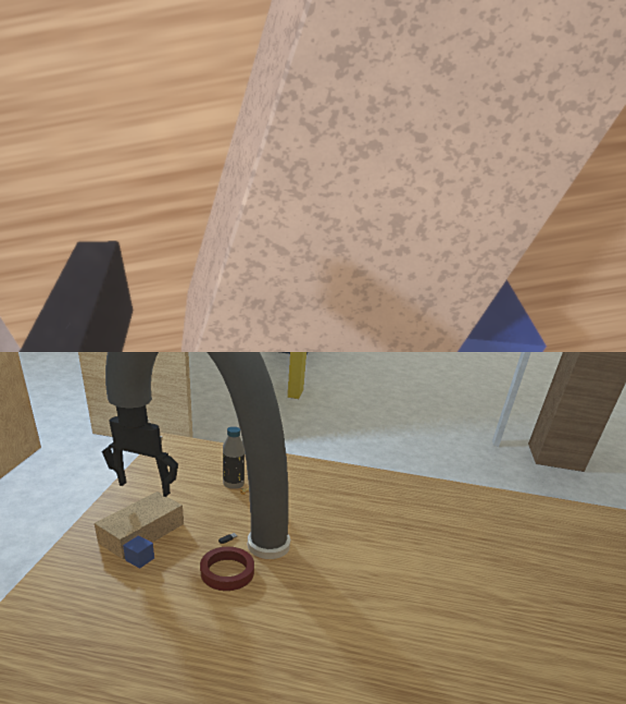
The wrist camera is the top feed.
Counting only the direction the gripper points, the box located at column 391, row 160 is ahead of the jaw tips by 4 centimeters.
